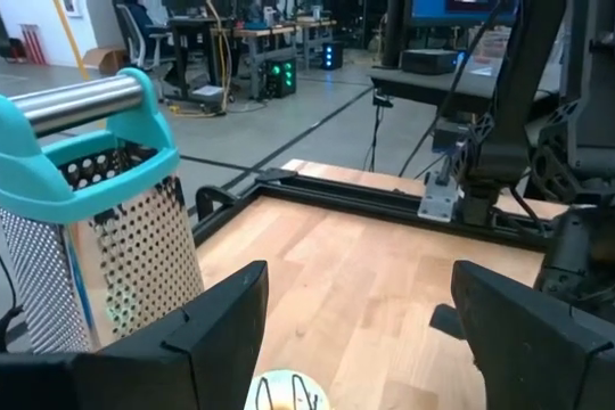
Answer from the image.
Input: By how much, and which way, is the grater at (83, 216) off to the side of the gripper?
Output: Just about 0.158 m left.
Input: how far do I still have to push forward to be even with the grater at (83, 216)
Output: 0.112 m forward.
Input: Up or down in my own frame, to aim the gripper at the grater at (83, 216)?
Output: It's down in the gripper's frame.
